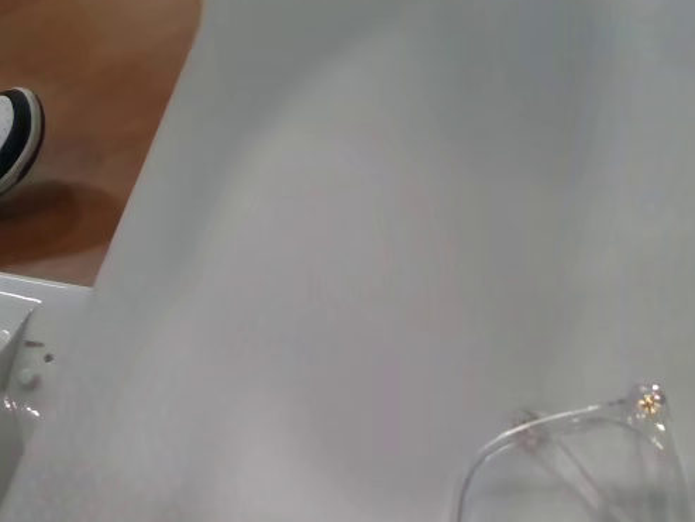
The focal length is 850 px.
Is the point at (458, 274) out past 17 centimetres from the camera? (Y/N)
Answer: Y
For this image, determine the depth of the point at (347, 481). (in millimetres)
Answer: 208 millimetres
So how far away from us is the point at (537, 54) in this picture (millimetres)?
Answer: 255 millimetres
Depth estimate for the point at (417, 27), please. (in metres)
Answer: 0.259 metres
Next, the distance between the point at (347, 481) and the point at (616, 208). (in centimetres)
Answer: 10.6 centimetres
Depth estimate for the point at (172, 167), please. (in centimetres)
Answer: 24.0 centimetres
